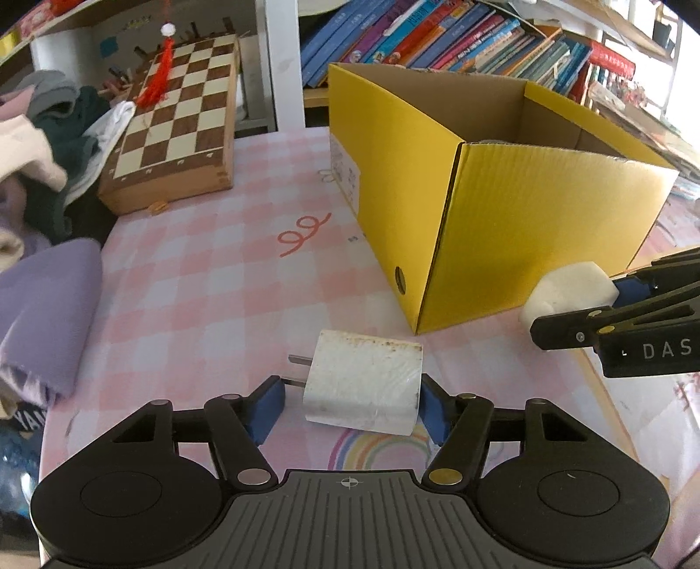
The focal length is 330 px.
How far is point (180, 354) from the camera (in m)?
0.181
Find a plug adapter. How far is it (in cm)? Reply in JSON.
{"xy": [365, 387], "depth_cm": 13.1}
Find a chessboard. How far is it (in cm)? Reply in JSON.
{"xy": [175, 123], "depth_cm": 27.3}
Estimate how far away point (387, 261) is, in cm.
21.1
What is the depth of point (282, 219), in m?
0.267
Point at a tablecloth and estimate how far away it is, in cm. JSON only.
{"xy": [197, 279], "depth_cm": 22.1}
